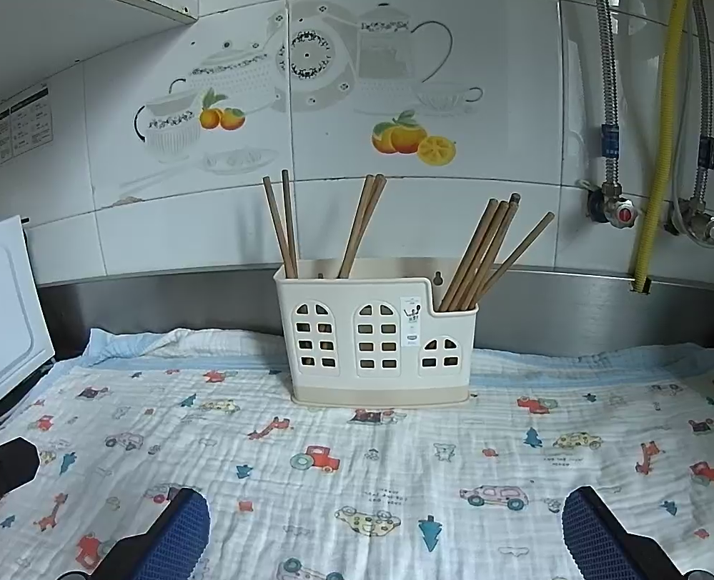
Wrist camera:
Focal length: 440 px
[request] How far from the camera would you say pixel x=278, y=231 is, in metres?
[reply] Seen from the camera, pixel x=278, y=231 lies at a depth of 0.453 m.
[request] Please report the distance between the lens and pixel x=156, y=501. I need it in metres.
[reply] From the viewpoint of this photo, pixel x=156, y=501 is 0.322 m away.
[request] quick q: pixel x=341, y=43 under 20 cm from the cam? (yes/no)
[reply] no
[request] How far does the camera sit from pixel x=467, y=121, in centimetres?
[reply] The camera sees pixel x=467, y=121 at a depth of 49.1 cm.
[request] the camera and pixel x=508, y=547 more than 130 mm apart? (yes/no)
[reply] yes
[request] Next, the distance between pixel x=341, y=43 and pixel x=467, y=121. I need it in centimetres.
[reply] The distance separating pixel x=341, y=43 and pixel x=467, y=121 is roughly 17.9 cm.
